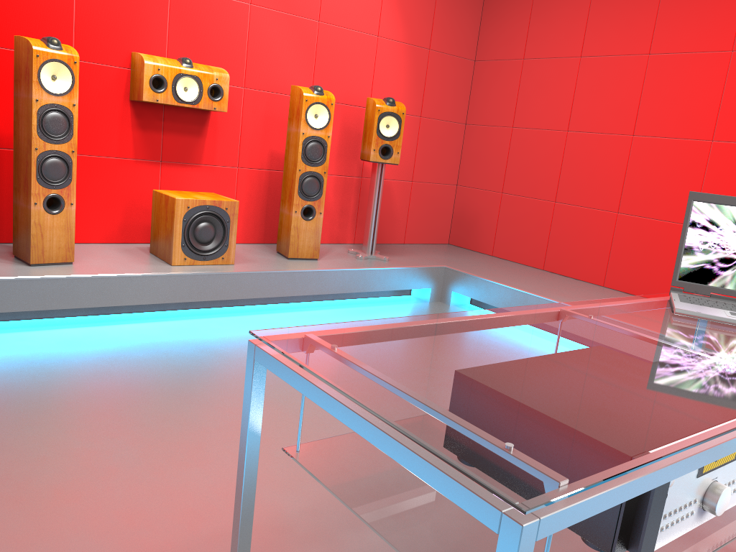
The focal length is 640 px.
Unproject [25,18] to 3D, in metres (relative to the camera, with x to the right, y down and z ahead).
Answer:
(-1.74, -1.31, 3.23)

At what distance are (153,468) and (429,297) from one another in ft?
8.89

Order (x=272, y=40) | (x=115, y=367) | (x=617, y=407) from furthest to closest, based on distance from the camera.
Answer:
(x=272, y=40)
(x=115, y=367)
(x=617, y=407)

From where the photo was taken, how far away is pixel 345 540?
1636 millimetres

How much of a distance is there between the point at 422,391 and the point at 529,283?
3.40m

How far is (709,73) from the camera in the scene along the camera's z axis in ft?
12.1

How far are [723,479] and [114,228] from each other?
3.48 m

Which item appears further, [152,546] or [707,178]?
[707,178]

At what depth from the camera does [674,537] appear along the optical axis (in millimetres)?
912

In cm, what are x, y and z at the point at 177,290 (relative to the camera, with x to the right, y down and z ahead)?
(-96, 7, 322)

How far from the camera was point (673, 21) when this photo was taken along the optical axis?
3858mm

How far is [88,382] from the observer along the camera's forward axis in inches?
94.3

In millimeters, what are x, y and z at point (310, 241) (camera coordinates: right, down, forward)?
(-354, -211, 3948)

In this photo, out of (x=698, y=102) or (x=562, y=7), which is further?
(x=562, y=7)

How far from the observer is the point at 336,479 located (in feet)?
3.27

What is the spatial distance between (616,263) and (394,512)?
3673 millimetres

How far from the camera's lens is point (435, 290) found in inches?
171

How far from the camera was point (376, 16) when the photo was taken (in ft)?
14.7

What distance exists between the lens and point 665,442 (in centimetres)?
76

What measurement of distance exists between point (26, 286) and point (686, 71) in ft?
12.4

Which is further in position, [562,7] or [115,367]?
[562,7]

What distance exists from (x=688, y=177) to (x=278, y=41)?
2668mm

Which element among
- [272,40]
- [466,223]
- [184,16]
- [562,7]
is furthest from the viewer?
[466,223]
